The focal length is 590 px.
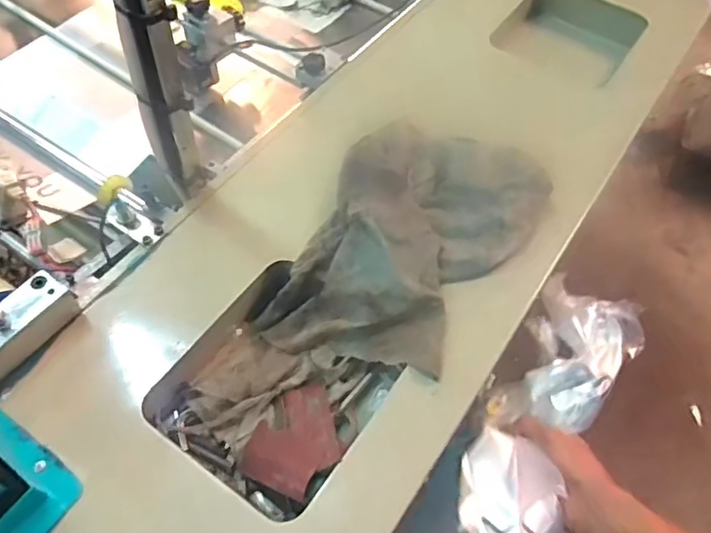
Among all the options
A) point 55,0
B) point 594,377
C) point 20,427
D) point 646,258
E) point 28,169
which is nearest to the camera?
point 20,427

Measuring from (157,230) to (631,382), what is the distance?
1252mm

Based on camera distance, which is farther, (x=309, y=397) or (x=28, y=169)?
(x=28, y=169)

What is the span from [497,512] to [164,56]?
0.457 m

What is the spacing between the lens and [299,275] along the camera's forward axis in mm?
546

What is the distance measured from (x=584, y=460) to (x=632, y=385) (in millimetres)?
1039

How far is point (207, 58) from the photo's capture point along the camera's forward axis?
0.766 metres

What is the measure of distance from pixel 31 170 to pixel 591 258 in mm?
1386

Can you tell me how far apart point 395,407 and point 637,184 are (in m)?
1.754

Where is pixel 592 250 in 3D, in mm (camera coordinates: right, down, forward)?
(661, -45, 1648)

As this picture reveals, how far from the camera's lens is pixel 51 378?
0.488 metres

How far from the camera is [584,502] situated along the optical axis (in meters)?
0.482

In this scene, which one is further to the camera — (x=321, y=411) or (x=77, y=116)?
(x=77, y=116)

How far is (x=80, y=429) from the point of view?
0.463 m

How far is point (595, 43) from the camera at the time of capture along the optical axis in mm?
814

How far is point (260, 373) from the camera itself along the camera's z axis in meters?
0.527

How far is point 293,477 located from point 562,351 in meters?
0.302

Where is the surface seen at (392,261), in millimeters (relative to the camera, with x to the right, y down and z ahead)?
(34, -5, 538)

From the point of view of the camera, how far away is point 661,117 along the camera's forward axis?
1.982 m

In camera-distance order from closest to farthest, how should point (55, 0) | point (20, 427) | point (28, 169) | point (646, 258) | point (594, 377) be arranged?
point (20, 427) < point (594, 377) < point (28, 169) < point (55, 0) < point (646, 258)

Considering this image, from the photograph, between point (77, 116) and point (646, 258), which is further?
point (646, 258)

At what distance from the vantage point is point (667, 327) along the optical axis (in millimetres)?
1551

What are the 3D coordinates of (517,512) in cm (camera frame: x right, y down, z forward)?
(13.3, 20.3, 48.7)
